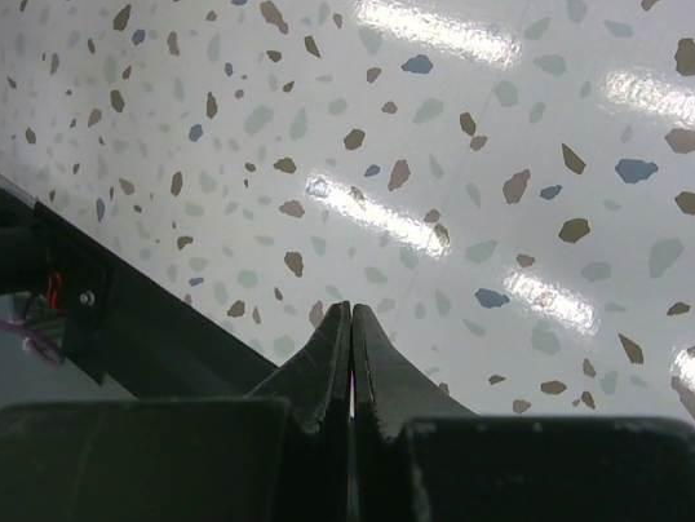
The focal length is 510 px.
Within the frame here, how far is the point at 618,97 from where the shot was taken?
0.828 ft

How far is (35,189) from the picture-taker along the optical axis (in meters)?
0.509

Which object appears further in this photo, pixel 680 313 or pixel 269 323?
pixel 269 323

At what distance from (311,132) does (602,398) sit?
24.1cm

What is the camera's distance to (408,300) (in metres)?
0.324

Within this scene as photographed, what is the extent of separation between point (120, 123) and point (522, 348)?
370 millimetres

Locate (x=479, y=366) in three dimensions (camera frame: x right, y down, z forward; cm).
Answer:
(8.0, 6.4, 30.7)

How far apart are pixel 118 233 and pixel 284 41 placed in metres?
0.232

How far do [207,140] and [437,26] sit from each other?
0.631 ft

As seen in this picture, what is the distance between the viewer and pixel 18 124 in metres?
0.510

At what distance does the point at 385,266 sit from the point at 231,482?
0.987 ft

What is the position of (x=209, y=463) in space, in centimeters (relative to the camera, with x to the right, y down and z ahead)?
(-0.8, 1.2, 3.1)

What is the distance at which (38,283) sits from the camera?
48.0cm

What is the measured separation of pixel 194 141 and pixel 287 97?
9.3 centimetres

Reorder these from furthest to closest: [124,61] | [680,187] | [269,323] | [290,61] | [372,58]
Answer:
[124,61] → [269,323] → [290,61] → [372,58] → [680,187]

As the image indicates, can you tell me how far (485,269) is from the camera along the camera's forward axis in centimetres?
29.8

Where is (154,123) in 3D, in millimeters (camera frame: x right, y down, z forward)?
(-158, -113, 415)

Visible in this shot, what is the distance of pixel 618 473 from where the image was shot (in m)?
0.031

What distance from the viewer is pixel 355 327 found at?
0.121 m

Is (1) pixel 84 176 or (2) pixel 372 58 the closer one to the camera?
(2) pixel 372 58

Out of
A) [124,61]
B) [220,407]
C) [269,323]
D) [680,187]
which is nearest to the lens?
[220,407]

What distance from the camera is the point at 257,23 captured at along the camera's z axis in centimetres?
35.3

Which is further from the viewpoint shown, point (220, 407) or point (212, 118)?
point (212, 118)
